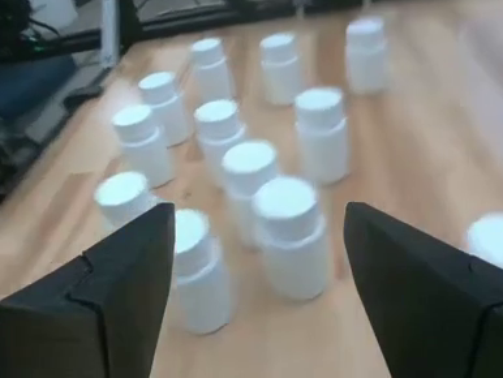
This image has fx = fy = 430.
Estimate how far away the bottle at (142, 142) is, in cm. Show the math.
Physical size ≈ 7.6 cm
Edges: (129, 107), (158, 186)
Size in the image = √((158 − 129)² + (186 − 107)²) = 84 px
Depth = focal length × physical size / size in the image = 430 × 7.6 / 84 = 38.9 cm
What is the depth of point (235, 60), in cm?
61.4
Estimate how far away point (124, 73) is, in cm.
66.6
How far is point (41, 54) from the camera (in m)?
0.836
